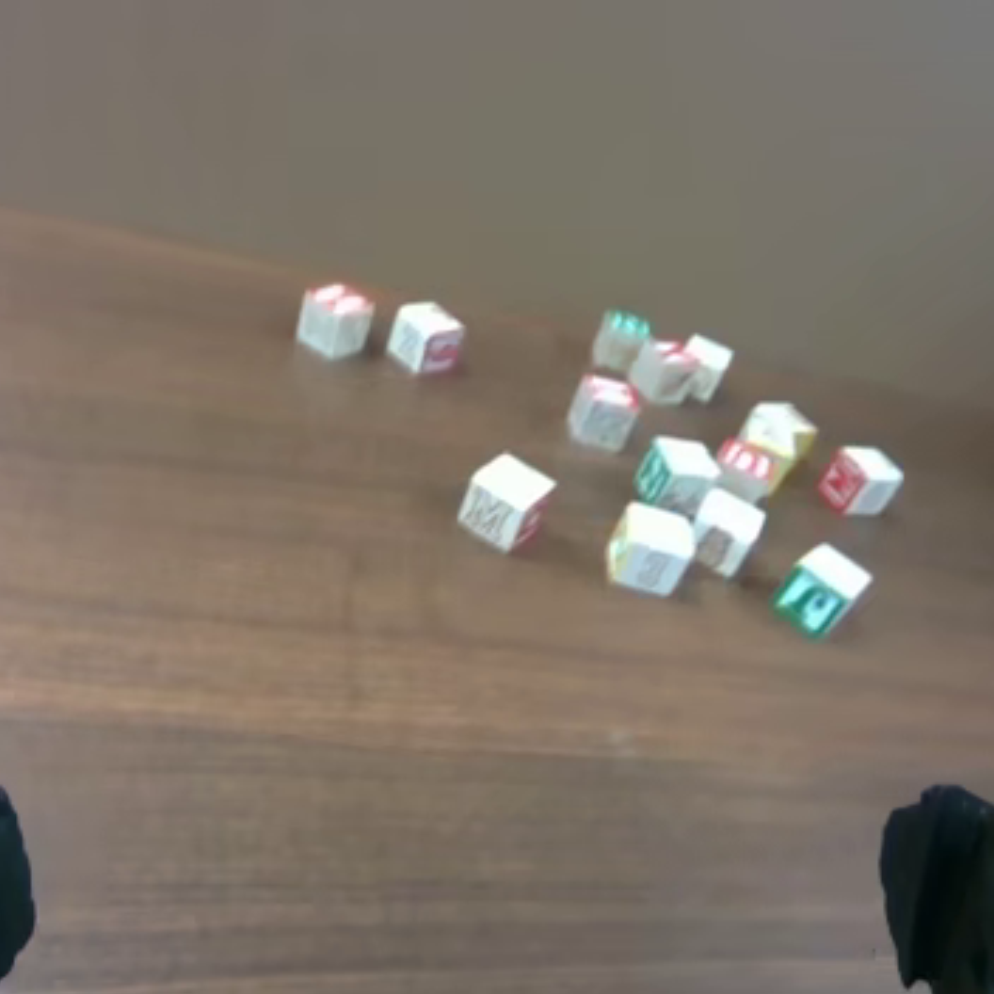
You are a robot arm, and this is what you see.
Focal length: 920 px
### Measuring each object's horizontal distance from the right edge of the image, which is farther, the white cube @ (653, 535) or the pale cube @ (334, 312)?
(a) the white cube
(b) the pale cube
b

### With a horizontal ruler's zero at the left edge of the photo, which has the smaller reading, the white cube @ (653, 535) or the pale cube @ (334, 312)?
(a) the white cube
(b) the pale cube
b

